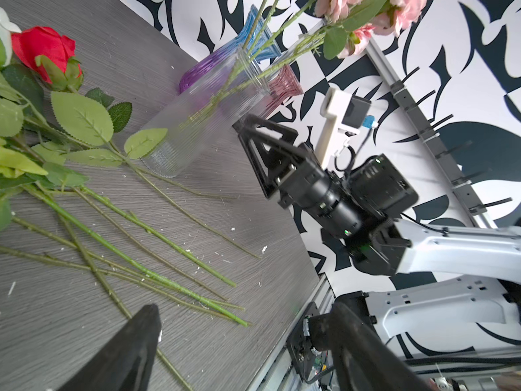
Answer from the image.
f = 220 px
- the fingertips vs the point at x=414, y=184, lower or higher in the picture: lower
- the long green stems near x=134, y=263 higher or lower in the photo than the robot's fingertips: higher
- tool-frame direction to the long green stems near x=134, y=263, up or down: down
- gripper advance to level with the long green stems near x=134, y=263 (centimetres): 12.4
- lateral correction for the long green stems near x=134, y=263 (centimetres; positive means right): -11.4
